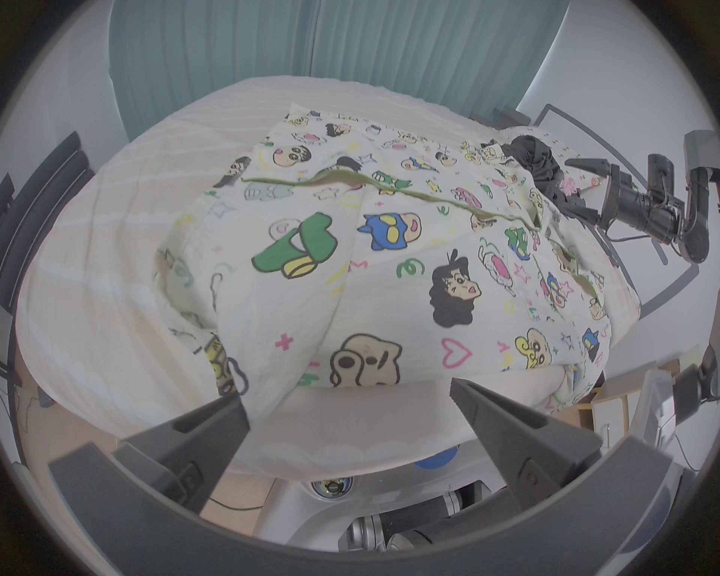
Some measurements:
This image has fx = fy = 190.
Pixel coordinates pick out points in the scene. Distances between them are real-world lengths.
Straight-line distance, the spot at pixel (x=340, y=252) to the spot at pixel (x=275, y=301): 2.1 in.
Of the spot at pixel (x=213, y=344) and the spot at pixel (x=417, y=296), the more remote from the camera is the spot at pixel (x=417, y=296).
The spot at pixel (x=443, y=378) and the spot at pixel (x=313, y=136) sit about 12.7 in from each other.
